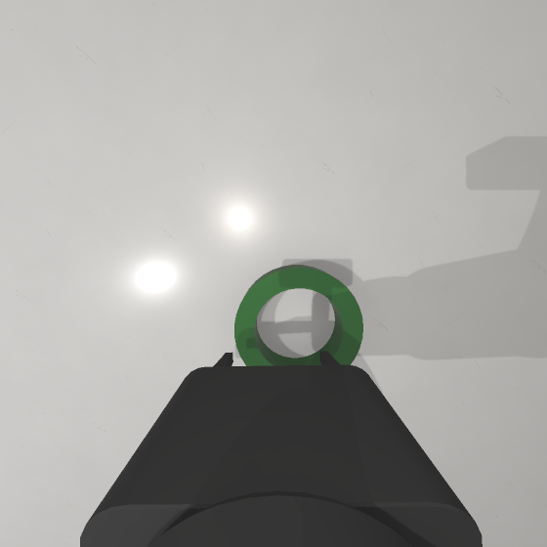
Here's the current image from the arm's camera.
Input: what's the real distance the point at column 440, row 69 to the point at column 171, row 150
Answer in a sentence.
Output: The distance separating the point at column 440, row 69 and the point at column 171, row 150 is roughly 23.3 cm.
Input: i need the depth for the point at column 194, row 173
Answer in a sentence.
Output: Measured from the camera, the point at column 194, row 173 is 18.4 cm away.
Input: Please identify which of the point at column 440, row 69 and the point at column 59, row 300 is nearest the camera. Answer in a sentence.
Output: Between the point at column 440, row 69 and the point at column 59, row 300, the one that comes first in depth is the point at column 440, row 69.
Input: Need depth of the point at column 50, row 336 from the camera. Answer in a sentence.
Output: From where the picture was taken, the point at column 50, row 336 is about 20.5 cm away.
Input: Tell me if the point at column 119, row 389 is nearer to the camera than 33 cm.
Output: yes
